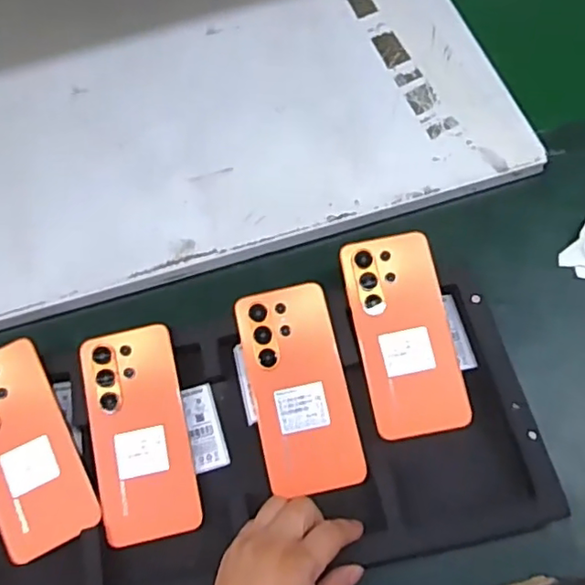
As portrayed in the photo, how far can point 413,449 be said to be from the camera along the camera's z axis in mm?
474

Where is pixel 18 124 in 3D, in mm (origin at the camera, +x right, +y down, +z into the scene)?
(-292, -179, 624)

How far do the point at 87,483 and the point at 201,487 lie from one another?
8.9cm

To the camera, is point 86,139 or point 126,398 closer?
point 126,398

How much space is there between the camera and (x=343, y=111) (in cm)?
62.9

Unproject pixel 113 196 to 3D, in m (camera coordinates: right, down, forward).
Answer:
(-0.178, -0.096, 0.586)

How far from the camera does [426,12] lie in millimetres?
680

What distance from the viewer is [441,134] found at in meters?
0.605

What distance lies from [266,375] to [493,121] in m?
0.347

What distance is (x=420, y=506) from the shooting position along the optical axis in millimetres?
450

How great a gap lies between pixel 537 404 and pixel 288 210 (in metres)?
0.282

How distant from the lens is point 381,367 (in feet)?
1.617

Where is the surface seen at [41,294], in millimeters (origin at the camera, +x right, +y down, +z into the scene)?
(-227, 2, 531)

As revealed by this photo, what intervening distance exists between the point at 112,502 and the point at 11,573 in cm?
8.3

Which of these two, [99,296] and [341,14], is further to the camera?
[341,14]

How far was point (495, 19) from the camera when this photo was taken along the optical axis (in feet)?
2.884

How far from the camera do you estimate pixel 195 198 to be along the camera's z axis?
58.2cm

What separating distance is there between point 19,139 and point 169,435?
367mm

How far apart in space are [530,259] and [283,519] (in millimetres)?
332

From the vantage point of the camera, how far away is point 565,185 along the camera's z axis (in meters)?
0.602

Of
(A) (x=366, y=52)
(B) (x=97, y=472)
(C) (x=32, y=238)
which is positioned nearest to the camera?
(B) (x=97, y=472)

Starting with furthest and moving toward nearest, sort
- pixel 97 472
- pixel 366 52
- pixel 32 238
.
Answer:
pixel 366 52 → pixel 32 238 → pixel 97 472

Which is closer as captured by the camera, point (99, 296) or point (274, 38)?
point (99, 296)
